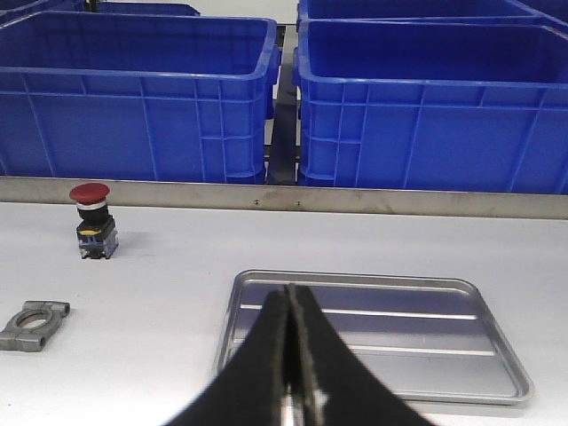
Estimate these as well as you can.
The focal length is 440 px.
Which side edge of the image is the grey metal clamp block at (16, 337) close to, left or right?
(A) right (B) left
B
Which side of the frame, left or right, is free of the red-capped push button at (87, 194)?
(A) right (B) left
A
